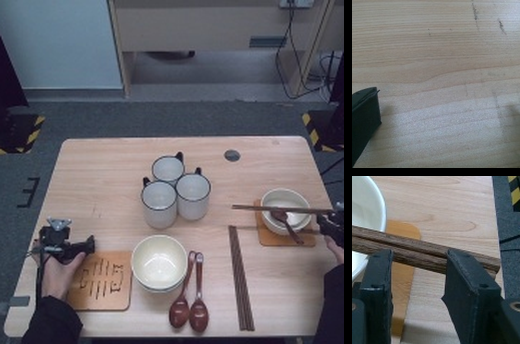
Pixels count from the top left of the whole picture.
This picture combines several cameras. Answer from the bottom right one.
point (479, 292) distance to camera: 75 mm
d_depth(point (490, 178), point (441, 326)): 110 mm
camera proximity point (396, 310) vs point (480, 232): point (396, 310)
